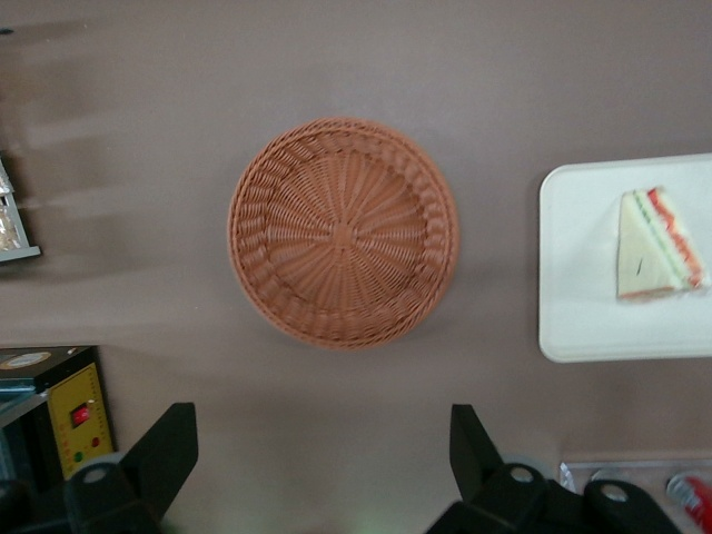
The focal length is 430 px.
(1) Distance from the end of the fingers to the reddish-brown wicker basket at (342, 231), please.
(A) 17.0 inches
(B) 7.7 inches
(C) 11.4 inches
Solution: (A)
